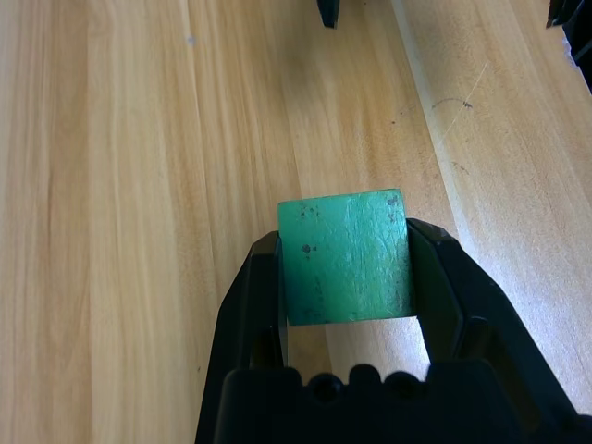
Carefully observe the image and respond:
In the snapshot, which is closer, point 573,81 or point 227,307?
point 227,307

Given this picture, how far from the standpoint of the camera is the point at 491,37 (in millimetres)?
223

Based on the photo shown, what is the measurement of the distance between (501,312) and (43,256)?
0.25 metres

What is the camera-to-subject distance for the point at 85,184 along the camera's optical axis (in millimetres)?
238

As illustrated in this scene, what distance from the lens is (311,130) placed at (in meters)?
0.23

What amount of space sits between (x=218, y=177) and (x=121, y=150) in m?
0.07

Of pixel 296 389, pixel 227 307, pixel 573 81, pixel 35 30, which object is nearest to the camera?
pixel 296 389

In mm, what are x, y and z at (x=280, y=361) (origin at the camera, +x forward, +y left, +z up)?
(89, 4, -34)

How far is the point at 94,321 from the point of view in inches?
8.67

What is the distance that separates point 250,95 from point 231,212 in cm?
7.9

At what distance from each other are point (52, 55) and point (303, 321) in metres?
0.27

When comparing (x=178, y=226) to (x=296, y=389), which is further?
(x=178, y=226)

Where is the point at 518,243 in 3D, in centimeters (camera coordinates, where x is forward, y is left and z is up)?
(19.5, -12.0, -1.1)

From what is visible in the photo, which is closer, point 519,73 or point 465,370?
point 465,370

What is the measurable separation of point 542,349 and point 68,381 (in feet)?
0.86

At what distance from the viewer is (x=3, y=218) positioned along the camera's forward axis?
0.24 meters

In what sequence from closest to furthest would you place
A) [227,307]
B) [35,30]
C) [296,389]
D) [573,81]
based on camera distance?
[296,389] < [227,307] < [573,81] < [35,30]

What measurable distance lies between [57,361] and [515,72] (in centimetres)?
32.3

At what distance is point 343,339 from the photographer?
0.20 meters

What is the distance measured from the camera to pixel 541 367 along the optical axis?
6.9 cm

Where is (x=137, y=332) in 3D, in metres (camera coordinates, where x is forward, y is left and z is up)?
(0.216, 0.094, -0.064)

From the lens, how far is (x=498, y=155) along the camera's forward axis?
207 mm

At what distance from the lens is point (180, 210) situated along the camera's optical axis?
0.757 ft
